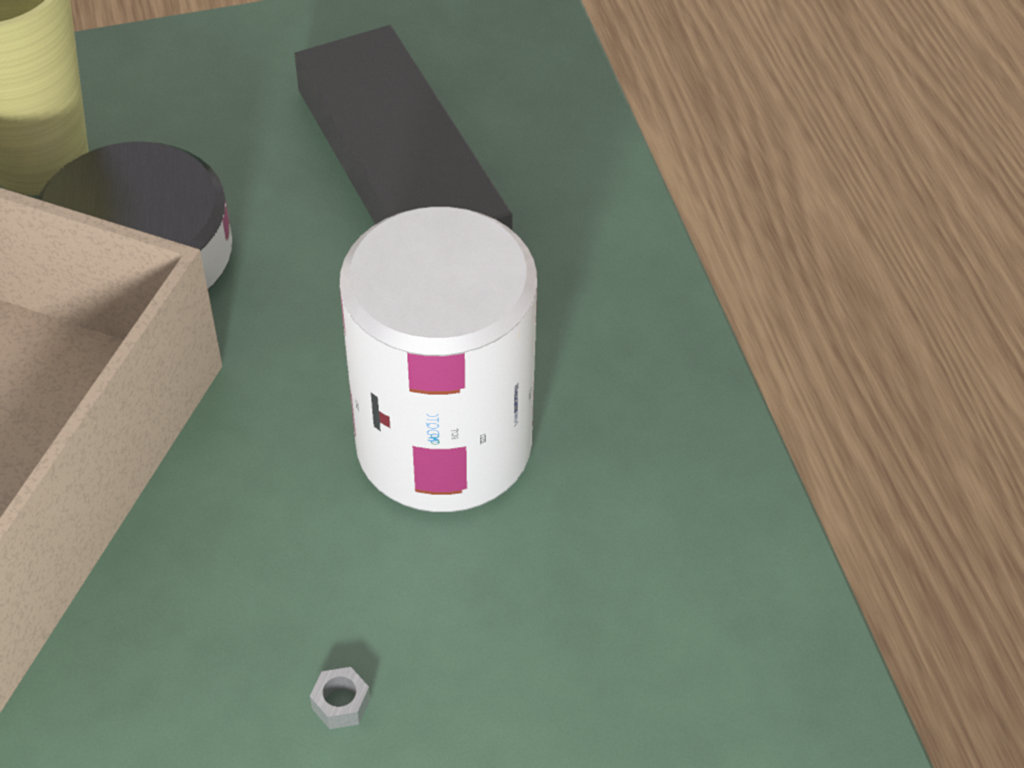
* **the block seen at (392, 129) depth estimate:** 81 cm.
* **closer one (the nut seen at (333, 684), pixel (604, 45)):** The nut seen at (333, 684).
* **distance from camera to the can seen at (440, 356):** 63 cm.
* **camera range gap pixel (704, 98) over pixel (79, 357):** 122 cm.
